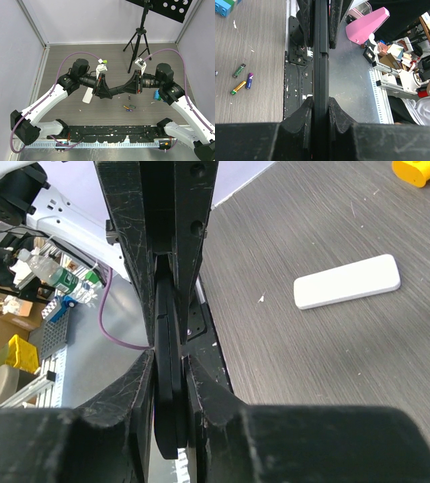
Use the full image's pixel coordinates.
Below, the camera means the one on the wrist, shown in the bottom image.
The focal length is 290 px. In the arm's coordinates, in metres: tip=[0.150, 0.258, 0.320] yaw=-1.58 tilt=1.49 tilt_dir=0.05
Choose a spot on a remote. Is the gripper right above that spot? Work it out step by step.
Remote: pixel (166, 335)
Going straight down, the gripper lands at: (321, 450)
Error right in the picture ~ 0.007 m (measured in the arm's xy plane; from this camera angle, the point appears left of the landing spot)
Error up in the picture ~ 0.003 m
Picture right, in the arm's axes = (cos(yaw), sin(yaw)) = (cos(-1.58), sin(-1.58)) = (-0.009, -1.000)
Picture up, in the arm's axes = (-sin(yaw), cos(yaw)) = (1.000, -0.009)
Move = error right * picture right + error up * picture up = 0.007 * (-0.009, -1.000) + 0.003 * (1.000, -0.009) = (0.003, -0.007) m
Goal = tip + move = (0.150, 0.258) + (0.003, -0.007) = (0.153, 0.251) m
Distance to move = sqrt(0.003**2 + (-0.007)**2) = 0.008 m
Lined up (within 0.02 m)? 0.008 < 0.02, so yes
